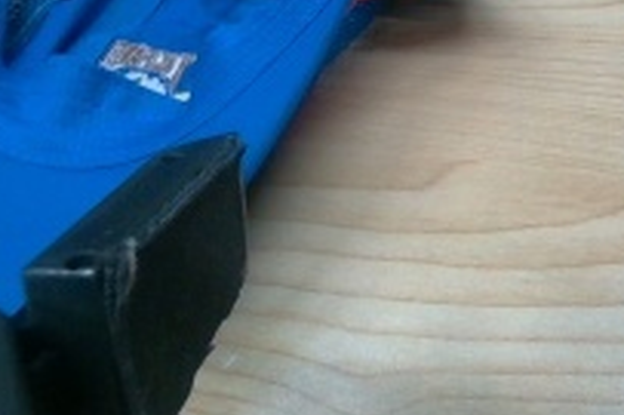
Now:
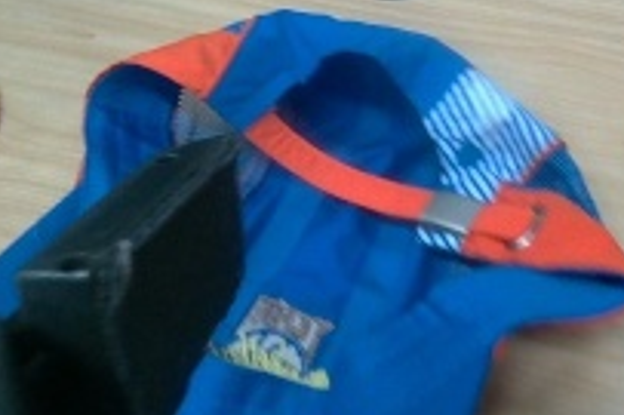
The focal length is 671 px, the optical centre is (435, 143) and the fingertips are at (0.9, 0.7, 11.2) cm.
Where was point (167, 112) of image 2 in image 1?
out of view
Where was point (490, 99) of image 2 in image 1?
out of view
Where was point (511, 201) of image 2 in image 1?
out of view
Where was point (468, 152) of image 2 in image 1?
out of view
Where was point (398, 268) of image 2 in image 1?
[266, 8]
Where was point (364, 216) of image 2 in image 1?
out of view
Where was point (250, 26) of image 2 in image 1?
out of view
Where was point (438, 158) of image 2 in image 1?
out of view
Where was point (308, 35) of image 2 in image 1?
out of view
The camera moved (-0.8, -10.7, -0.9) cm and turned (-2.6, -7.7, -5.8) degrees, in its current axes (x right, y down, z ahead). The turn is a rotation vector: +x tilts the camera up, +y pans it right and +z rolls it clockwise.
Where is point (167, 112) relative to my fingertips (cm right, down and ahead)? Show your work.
Match in image 1: out of view, so can't triangulate
Depth ≈ 27.0 cm
Right of the camera = (x - centre x) · depth / focal length = (167 - 435) · 27.0 / 671 = -10.8 cm
Down from the camera = (y - centre y) · depth / focal length = (112 - 143) · 27.0 / 671 = -1.2 cm
Offset = (right, down, depth) - fingertips = (-10.8, -1.2, 27.0) - (0.9, 0.7, 11.2) = (-11.7, -1.9, 15.8) cm
Between the fingers? no
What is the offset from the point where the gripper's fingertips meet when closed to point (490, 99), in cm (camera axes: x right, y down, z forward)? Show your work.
Match in image 1: out of view, so can't triangulate
Depth ≈ 25.3 cm
Right of the camera = (x - centre x) · depth / focal length = (490 - 435) · 25.3 / 671 = 2.1 cm
Down from the camera = (y - centre y) · depth / focal length = (99 - 143) · 25.3 / 671 = -1.7 cm
Offset = (right, down, depth) - fingertips = (2.1, -1.7, 25.3) - (0.9, 0.7, 11.2) = (1.2, -2.4, 14.1) cm
Between the fingers? no
